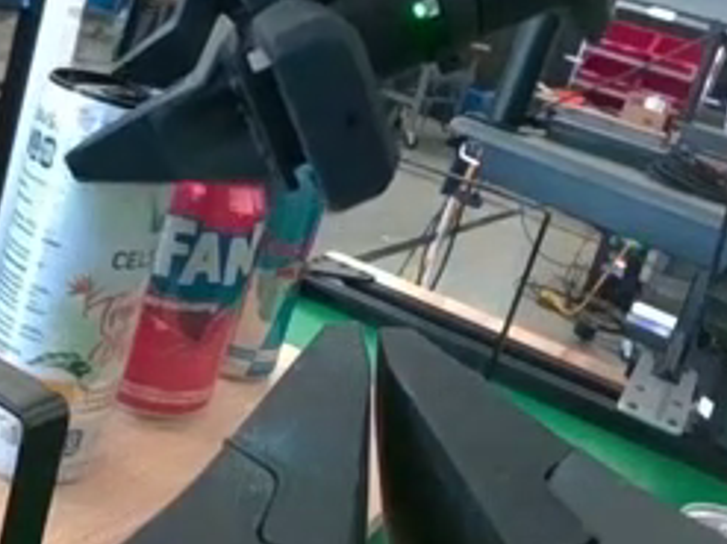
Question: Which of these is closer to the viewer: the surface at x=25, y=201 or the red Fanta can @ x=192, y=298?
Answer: the surface at x=25, y=201

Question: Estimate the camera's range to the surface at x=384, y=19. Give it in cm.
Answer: 33.5cm

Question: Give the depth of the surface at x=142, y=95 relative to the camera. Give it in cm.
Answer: 34.1cm

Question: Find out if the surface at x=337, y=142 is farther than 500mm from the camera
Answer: no

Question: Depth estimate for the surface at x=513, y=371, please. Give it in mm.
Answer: 773mm

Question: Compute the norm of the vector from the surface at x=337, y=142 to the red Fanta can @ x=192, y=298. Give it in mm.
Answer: 153mm

